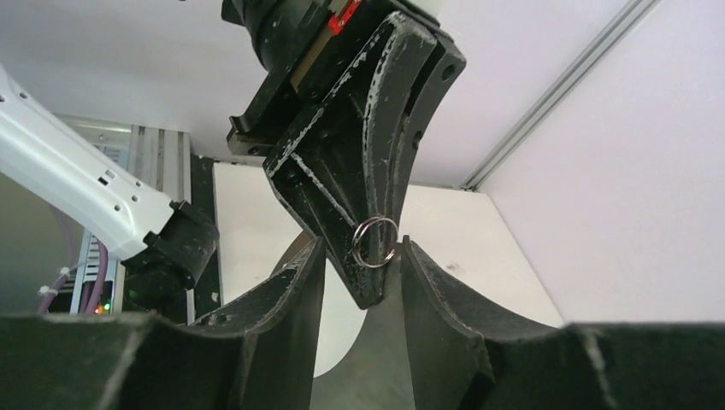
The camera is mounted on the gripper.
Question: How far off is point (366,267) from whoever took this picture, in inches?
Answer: 6.6 inches

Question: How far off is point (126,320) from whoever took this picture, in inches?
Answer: 1.3 inches

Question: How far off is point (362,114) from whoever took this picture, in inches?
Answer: 6.1 inches

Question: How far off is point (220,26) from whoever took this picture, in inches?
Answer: 20.8 inches

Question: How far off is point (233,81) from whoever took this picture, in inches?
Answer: 23.7 inches

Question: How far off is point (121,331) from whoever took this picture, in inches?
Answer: 1.3 inches

